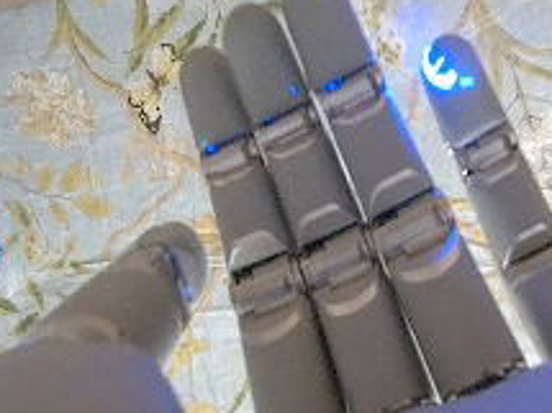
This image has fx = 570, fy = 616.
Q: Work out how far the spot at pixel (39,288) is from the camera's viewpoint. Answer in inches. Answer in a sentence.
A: The estimated depth of the spot at pixel (39,288) from the camera is 26.0 in.
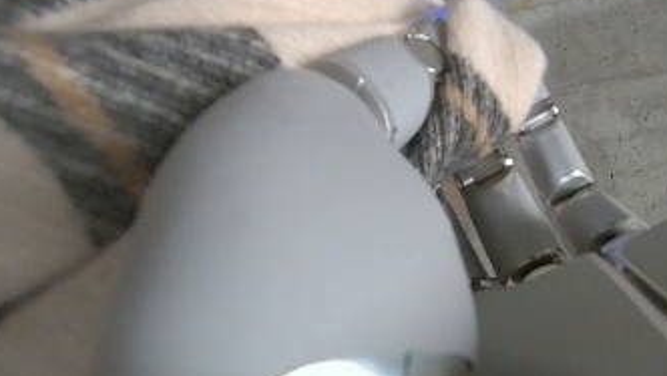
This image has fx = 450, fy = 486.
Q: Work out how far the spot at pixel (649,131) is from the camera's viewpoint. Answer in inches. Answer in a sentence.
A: The estimated depth of the spot at pixel (649,131) from the camera is 30.7 in.
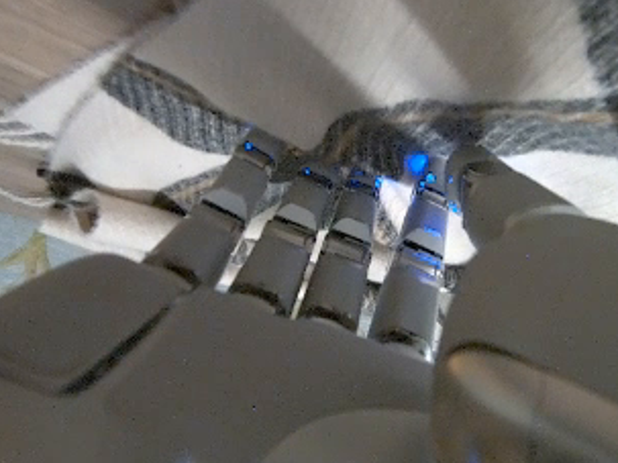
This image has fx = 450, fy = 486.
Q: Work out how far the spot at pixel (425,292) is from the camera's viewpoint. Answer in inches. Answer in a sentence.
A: The estimated depth of the spot at pixel (425,292) from the camera is 4.4 in.
